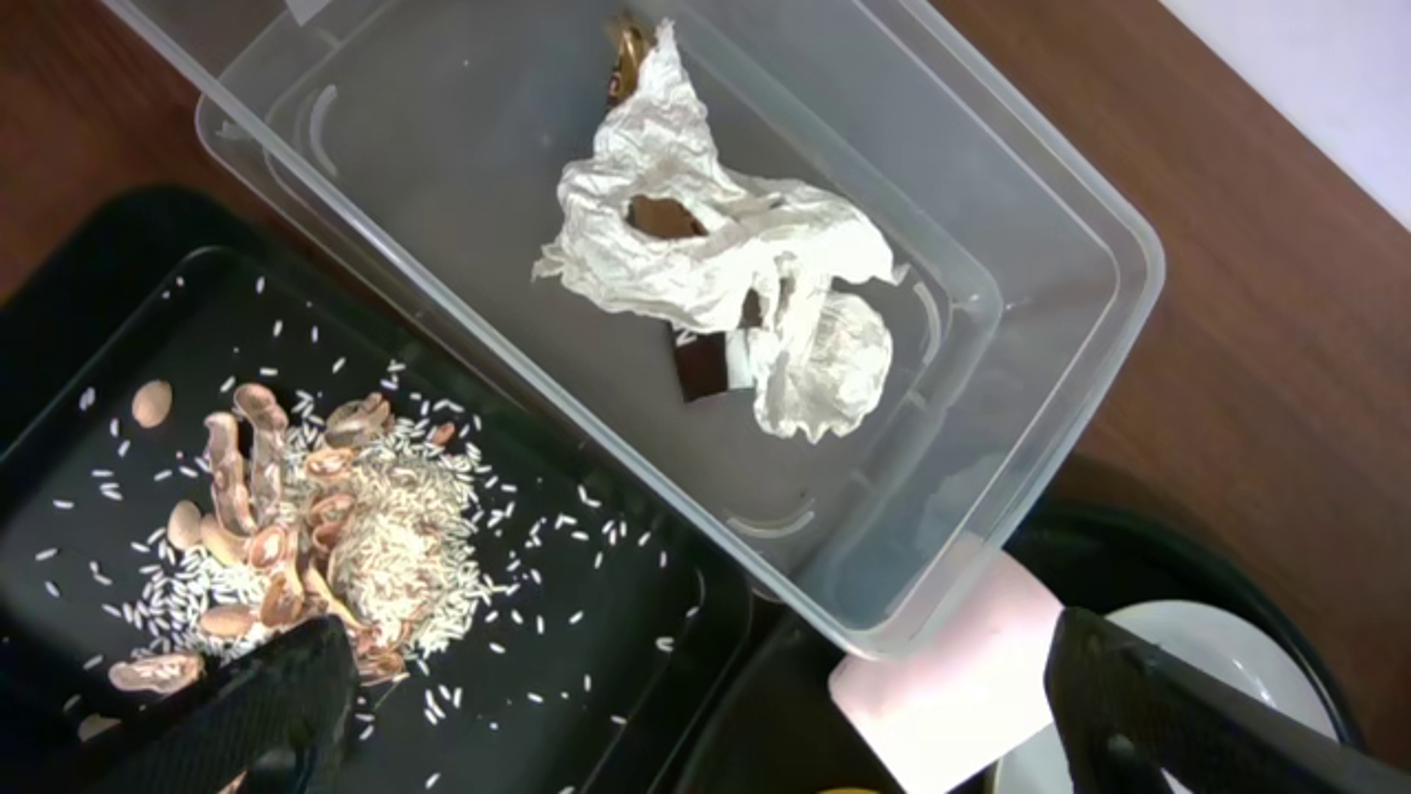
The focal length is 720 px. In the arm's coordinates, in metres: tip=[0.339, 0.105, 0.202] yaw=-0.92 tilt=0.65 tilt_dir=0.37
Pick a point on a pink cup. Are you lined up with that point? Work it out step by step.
Pink cup: pixel (960, 684)
Spot straight below the gripper: (598, 559)
Offset right in the image ≈ 0.132 m
Offset up in the image ≈ -0.043 m
Image right, in the arm's axes = (cos(yaw), sin(yaw)) = (cos(-0.92), sin(-0.92)) = (0.606, -0.796)
Image up, in the arm's axes = (-sin(yaw), cos(yaw)) = (0.796, 0.606)
Move = offset right * image right + offset up * image up = 0.132 * (0.606, -0.796) + (-0.043) * (0.796, 0.606) = (0.046, -0.131) m
New position = tip + move = (0.339, 0.105) + (0.046, -0.131) = (0.385, -0.026) m
Distance to move = sqrt(0.046^2 + (-0.131)^2) = 0.139 m
Lined up (within 0.02 m)? 0.139 >= 0.02, so no
